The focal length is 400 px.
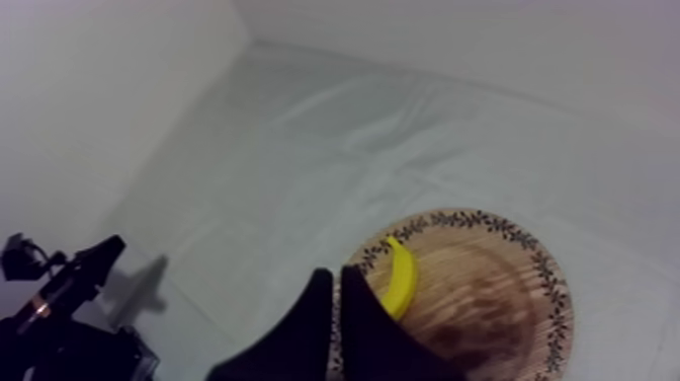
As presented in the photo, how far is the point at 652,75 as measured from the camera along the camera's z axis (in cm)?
41.4

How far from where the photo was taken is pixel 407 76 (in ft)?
2.214

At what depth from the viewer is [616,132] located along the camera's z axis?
501mm

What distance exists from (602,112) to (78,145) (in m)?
0.963

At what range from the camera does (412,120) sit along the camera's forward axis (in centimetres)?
61.9

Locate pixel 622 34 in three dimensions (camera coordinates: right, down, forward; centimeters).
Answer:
(36.5, -21.1, 40.5)

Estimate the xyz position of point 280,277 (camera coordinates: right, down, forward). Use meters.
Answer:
(-0.099, 0.120, 0.542)

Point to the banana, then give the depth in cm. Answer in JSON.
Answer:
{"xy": [397, 278], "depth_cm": 46.2}

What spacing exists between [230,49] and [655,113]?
0.878m

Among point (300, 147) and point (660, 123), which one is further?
point (300, 147)

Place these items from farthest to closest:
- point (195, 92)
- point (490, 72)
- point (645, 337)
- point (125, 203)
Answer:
point (195, 92) > point (125, 203) > point (490, 72) > point (645, 337)

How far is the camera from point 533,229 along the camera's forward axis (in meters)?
0.472

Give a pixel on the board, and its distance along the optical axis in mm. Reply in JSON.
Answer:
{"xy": [497, 294], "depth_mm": 442}

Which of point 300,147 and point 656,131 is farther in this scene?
point 300,147

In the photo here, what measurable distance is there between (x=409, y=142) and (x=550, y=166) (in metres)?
0.218

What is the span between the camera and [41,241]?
25.60 inches

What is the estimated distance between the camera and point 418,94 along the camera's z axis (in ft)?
2.111

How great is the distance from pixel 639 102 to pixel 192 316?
2.456 ft

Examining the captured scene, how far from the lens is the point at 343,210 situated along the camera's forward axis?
22.45 inches
